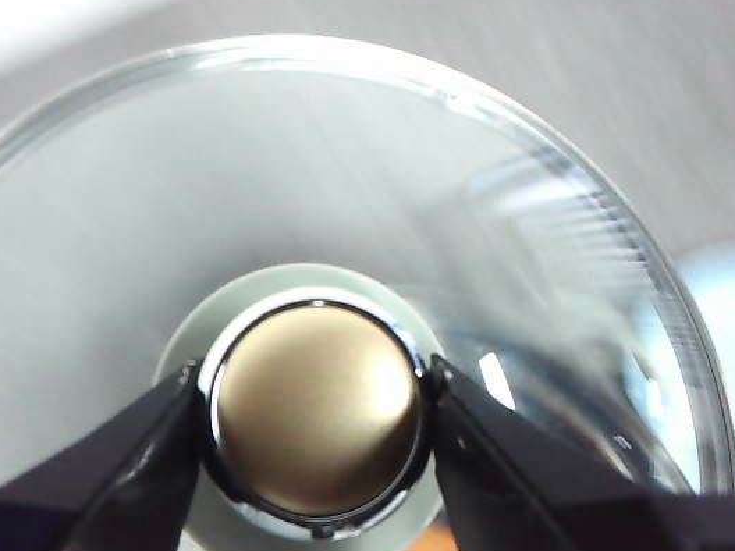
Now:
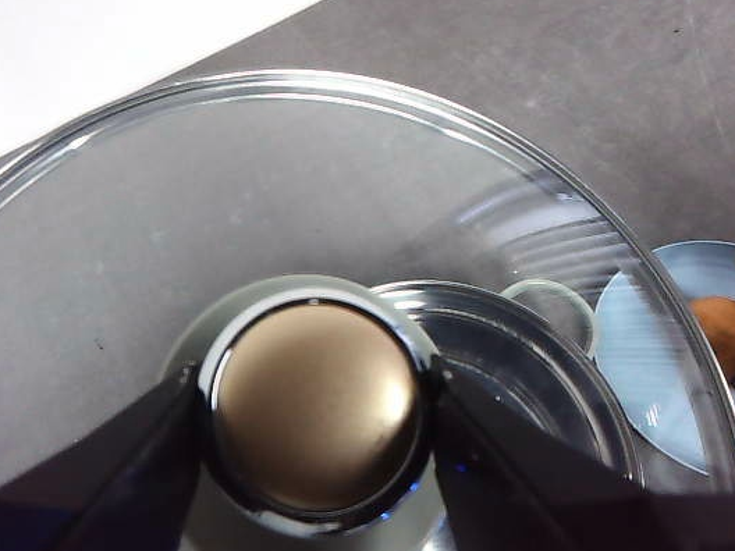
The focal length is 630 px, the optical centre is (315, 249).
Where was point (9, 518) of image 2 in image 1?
on the gripper
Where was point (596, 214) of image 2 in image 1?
moved
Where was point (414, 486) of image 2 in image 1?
moved
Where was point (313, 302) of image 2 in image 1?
moved
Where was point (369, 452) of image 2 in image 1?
moved
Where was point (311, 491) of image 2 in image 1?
moved
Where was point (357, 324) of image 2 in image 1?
moved
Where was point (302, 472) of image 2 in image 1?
moved
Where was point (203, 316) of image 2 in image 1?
moved
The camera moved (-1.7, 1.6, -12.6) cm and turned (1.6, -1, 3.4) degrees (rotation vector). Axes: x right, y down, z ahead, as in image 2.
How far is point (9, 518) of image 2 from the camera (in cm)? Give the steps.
In image 1: it moves with the camera, so can't triangulate
Depth by eye ≈ 6.0 cm
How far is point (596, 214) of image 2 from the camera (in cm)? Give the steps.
In image 1: it moved, so can't triangulate
Depth by eye ≈ 18.3 cm
